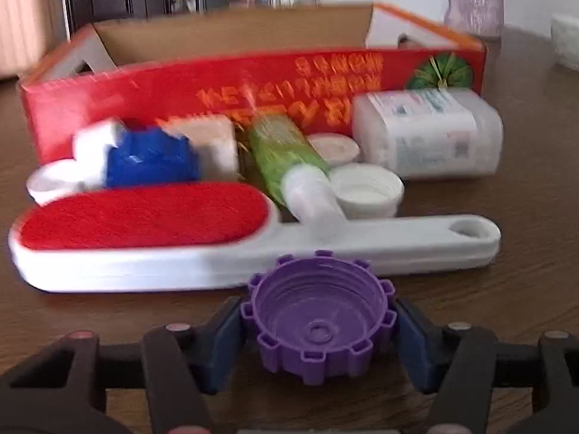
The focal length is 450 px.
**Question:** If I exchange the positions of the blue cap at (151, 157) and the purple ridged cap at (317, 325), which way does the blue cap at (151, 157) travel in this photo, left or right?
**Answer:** right

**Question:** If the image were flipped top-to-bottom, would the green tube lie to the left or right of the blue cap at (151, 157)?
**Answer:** right

